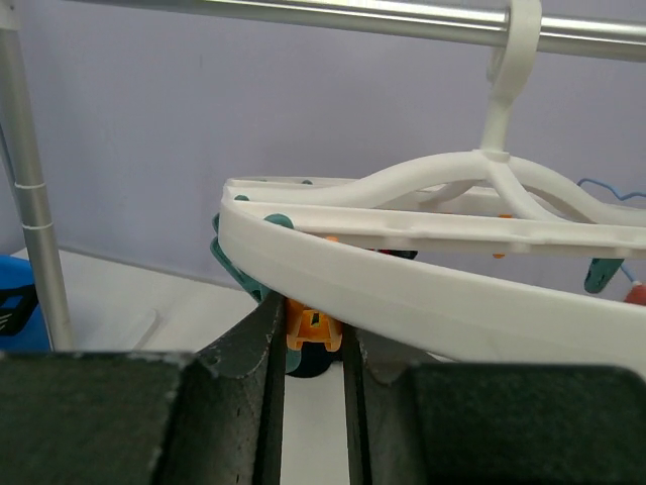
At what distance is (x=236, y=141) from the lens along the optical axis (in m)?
0.62

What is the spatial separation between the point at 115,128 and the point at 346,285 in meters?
0.70

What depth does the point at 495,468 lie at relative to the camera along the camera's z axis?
0.03 m

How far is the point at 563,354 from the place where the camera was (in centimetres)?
8.0

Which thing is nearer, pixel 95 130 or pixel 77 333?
pixel 77 333

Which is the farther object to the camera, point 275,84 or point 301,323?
point 275,84

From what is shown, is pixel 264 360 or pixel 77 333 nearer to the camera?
pixel 264 360

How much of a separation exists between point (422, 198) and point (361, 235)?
0.442ft

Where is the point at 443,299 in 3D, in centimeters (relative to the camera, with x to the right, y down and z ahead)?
(2.7, 1.3, 8.8)

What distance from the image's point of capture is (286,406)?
0.08 meters

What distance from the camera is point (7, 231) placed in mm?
763

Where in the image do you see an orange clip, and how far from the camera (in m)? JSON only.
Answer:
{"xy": [315, 328], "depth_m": 0.124}

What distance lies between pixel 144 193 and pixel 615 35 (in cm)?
69.1

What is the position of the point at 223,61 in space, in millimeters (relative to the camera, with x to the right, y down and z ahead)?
(-148, -265, 576)

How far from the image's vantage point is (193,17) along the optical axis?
1.841 feet

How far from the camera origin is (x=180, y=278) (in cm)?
72.9

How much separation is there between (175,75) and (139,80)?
6.5 cm

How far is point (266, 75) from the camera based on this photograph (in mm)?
570
